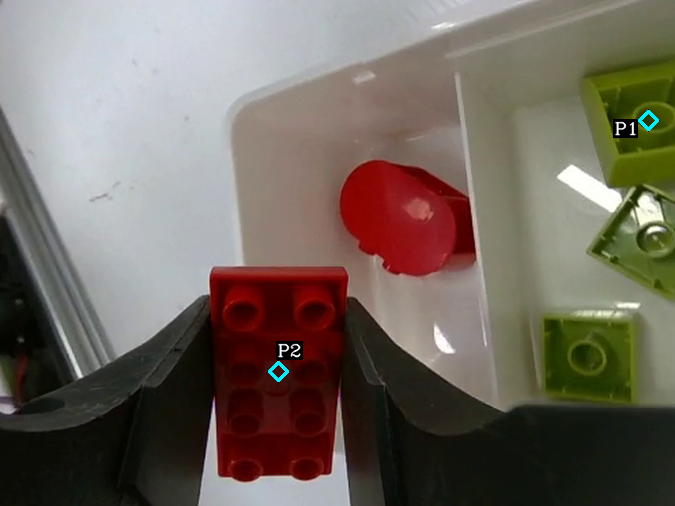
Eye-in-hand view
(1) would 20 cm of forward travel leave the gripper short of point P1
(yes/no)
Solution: No.
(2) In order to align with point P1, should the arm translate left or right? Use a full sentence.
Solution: Relative to my fingers, point P1 is on my right.
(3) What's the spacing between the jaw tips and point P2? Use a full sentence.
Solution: Distance from the claw tips to point P2 is estimated at 2.2 cm.
